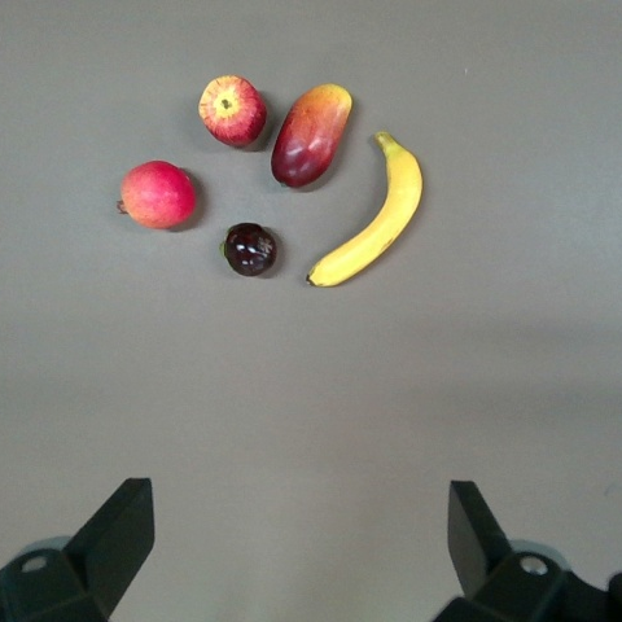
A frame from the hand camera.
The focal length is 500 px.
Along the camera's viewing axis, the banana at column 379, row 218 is 56 centimetres out.
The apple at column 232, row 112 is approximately 7 centimetres in width.
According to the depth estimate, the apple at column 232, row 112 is 53 centimetres from the camera.
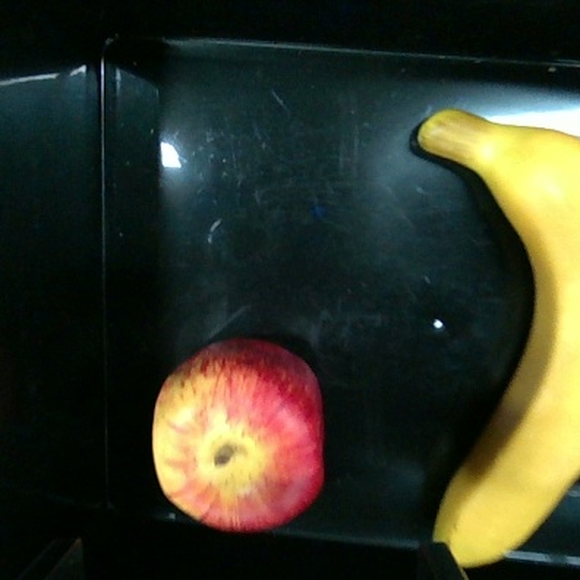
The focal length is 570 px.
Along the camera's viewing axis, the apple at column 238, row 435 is 20 centimetres out.
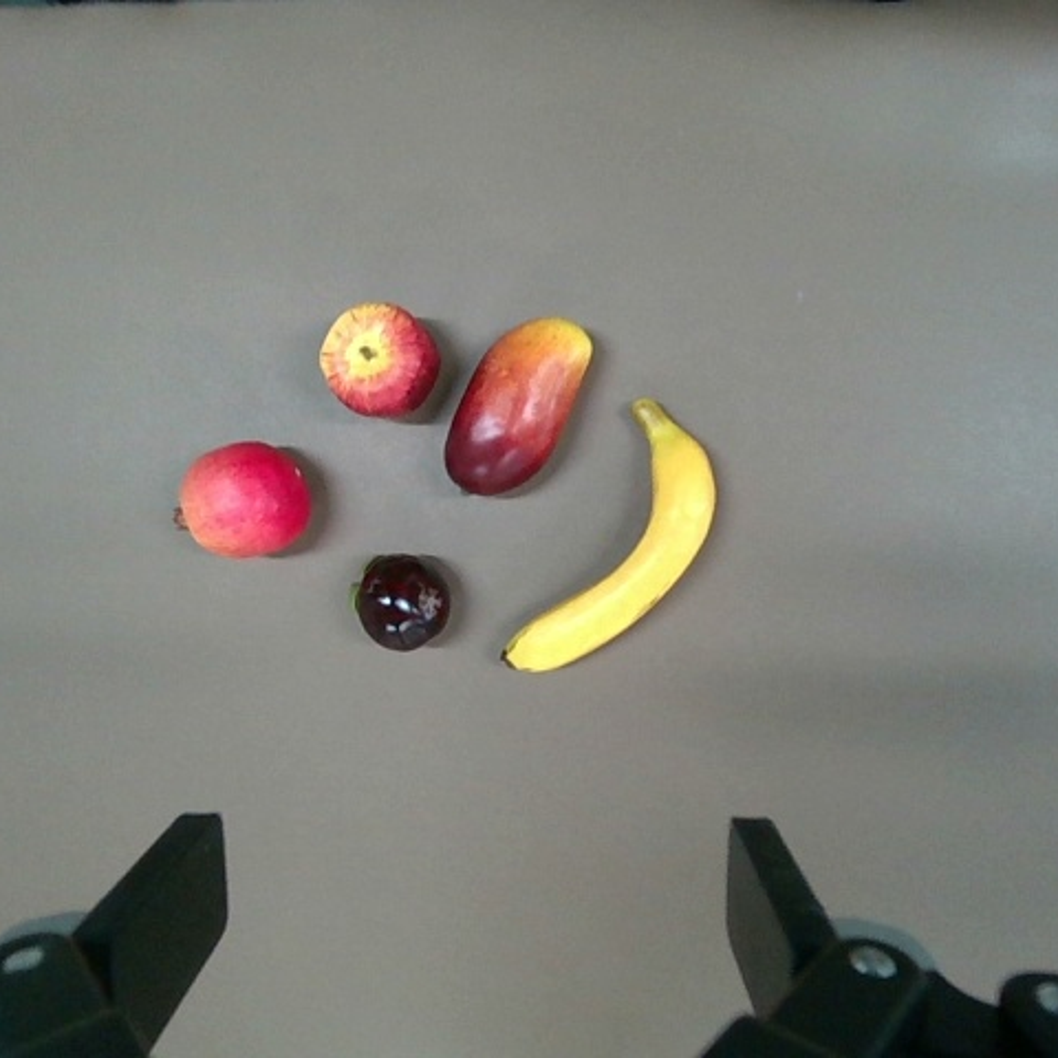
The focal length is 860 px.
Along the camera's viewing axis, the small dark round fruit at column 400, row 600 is 53 centimetres out.
